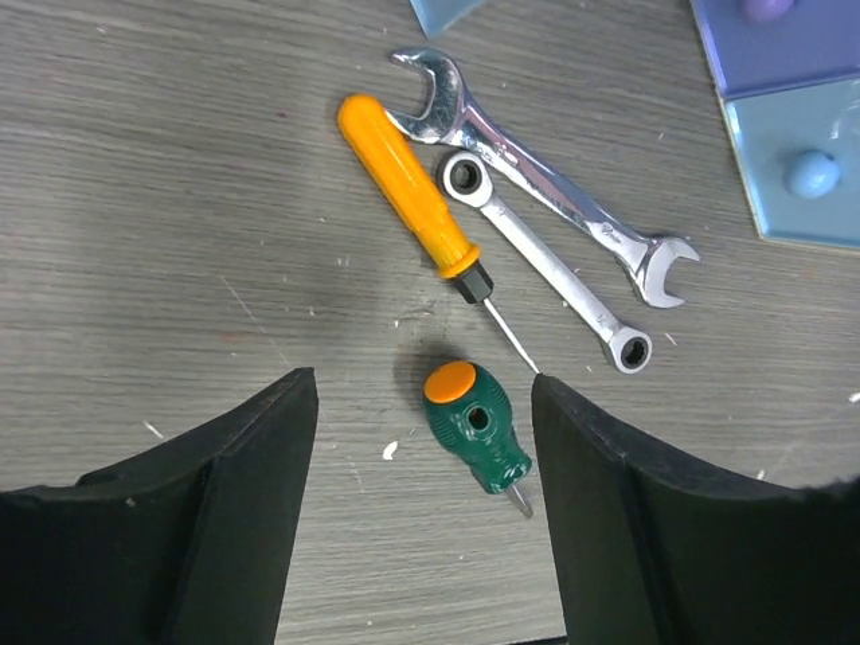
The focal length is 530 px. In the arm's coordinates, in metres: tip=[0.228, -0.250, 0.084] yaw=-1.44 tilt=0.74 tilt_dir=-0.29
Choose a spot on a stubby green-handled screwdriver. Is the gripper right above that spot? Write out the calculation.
Stubby green-handled screwdriver: pixel (466, 403)
Going straight down, the gripper lands at: (362, 330)
Error right in the image ~ 0.031 m
Error up in the image ~ -0.023 m
Image right, in the arm's axes = (cos(yaw), sin(yaw)) = (cos(-1.44), sin(-1.44)) = (0.130, -0.991)
Image up, in the arm's axes = (-sin(yaw), cos(yaw)) = (0.991, 0.130)
Move = error right * image right + error up * image up = 0.031 * (0.130, -0.991) + (-0.023) * (0.991, 0.130) = (-0.019, -0.034) m
Target = tip + move = (0.228, -0.250) + (-0.019, -0.034) = (0.209, -0.284) m
Distance to move = sqrt((-0.019)**2 + (-0.034)**2) = 0.039 m
Lined up (within 0.02 m)? 0.039 >= 0.02, so no
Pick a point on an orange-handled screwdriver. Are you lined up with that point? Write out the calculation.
Orange-handled screwdriver: pixel (380, 147)
Going straight down, the gripper lands at: (362, 330)
Error right in the image ~ 0.003 m
Error up in the image ~ 0.069 m
Image right, in the arm's axes = (cos(yaw), sin(yaw)) = (cos(-1.44), sin(-1.44)) = (0.130, -0.991)
Image up, in the arm's axes = (-sin(yaw), cos(yaw)) = (0.991, 0.130)
Move = error right * image right + error up * image up = 0.003 * (0.130, -0.991) + 0.069 * (0.991, 0.130) = (0.069, 0.006) m
Target = tip + move = (0.228, -0.250) + (0.069, 0.006) = (0.297, -0.244) m
Distance to move = sqrt(0.069**2 + 0.006**2) = 0.069 m
Lined up (within 0.02 m)? 0.069 >= 0.02, so no
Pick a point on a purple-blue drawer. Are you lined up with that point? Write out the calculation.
Purple-blue drawer: pixel (766, 46)
Going straight down, the gripper lands at: (362, 330)
Error right in the image ~ 0.154 m
Error up in the image ~ 0.113 m
Image right, in the arm's axes = (cos(yaw), sin(yaw)) = (cos(-1.44), sin(-1.44)) = (0.130, -0.991)
Image up, in the arm's axes = (-sin(yaw), cos(yaw)) = (0.991, 0.130)
Move = error right * image right + error up * image up = 0.154 * (0.130, -0.991) + 0.113 * (0.991, 0.130) = (0.132, -0.138) m
Target = tip + move = (0.228, -0.250) + (0.132, -0.138) = (0.360, -0.388) m
Distance to move = sqrt(0.132**2 + (-0.138)**2) = 0.191 m
Lined up (within 0.02 m)? 0.191 >= 0.02, so no
